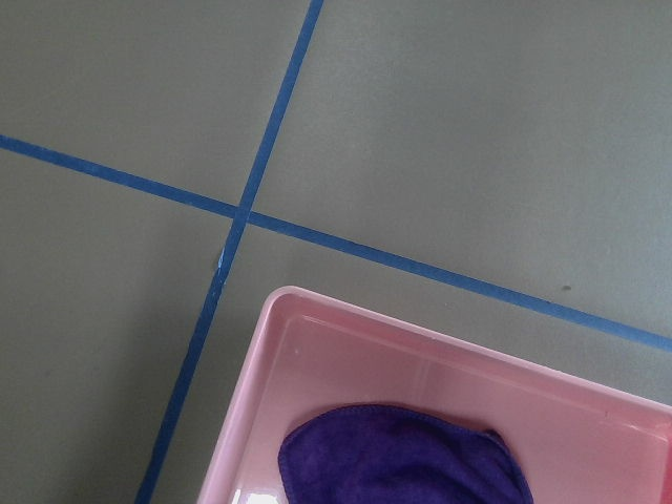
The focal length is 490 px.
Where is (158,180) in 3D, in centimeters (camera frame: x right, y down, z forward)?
(-14.0, -5.5, 37.9)

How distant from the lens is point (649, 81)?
42.0 centimetres

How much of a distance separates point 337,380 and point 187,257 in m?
0.15

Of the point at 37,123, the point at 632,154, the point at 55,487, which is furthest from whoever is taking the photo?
the point at 632,154

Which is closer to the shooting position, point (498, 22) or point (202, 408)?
point (202, 408)

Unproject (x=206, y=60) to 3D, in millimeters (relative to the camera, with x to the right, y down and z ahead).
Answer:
(-107, -156, 398)

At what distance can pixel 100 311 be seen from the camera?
1.180 feet

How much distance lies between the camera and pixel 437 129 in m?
0.40

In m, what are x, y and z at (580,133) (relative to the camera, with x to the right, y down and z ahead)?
(0.204, -0.098, 0.408)

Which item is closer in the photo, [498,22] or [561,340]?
[561,340]

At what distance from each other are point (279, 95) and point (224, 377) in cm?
22.7

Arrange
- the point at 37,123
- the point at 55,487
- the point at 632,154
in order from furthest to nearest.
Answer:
the point at 632,154
the point at 37,123
the point at 55,487

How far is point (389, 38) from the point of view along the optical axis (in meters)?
0.41

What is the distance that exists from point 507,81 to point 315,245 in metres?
0.22

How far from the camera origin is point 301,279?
0.37 m

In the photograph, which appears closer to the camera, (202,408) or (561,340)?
(202,408)

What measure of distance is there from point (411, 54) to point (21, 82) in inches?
12.46

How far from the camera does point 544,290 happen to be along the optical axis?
0.38m

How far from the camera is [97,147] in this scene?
1.247 ft

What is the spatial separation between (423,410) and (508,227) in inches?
6.23

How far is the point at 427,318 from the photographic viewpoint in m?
0.37

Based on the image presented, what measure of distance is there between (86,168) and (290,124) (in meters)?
0.16

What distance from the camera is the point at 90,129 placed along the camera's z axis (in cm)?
38.2
